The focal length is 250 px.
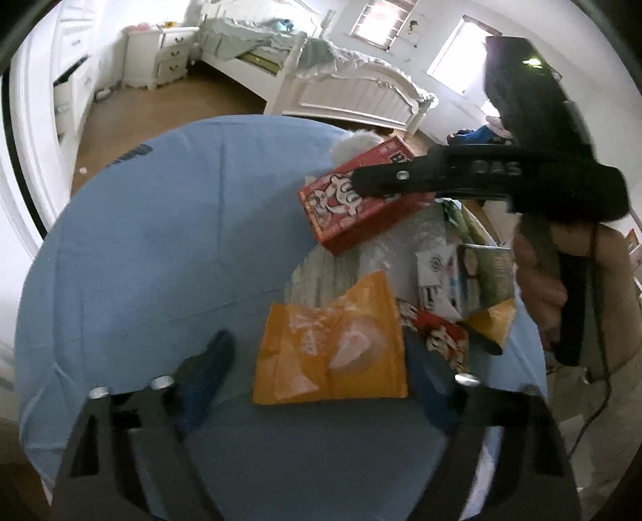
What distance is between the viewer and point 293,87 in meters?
1.129

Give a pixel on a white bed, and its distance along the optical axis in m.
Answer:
(352, 92), 1.443 m

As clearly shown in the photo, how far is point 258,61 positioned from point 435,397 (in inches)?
73.23

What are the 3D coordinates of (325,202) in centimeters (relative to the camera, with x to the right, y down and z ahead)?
(0.7, -4.1, 15.5)

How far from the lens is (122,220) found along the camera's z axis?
0.126 metres

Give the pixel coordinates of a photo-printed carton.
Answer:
[477,277]

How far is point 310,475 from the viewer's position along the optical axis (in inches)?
3.43

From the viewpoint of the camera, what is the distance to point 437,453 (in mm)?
112

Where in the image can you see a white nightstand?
(160, 56)

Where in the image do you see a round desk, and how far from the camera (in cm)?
[160,241], 13.2 cm

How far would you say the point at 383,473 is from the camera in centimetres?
9.7

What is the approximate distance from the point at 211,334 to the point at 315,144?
0.239 m

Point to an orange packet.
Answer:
(332, 349)

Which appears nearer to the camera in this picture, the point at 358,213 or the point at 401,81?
the point at 358,213

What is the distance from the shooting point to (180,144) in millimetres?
182

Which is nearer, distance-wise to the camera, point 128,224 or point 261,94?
point 128,224

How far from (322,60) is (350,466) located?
5.158 feet

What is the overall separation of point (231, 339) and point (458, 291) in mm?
133

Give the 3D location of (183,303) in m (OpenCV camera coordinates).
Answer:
(-0.071, 0.019, 0.119)

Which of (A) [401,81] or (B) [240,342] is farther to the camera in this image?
(A) [401,81]

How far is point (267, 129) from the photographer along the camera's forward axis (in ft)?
0.808

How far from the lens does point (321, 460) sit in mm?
94
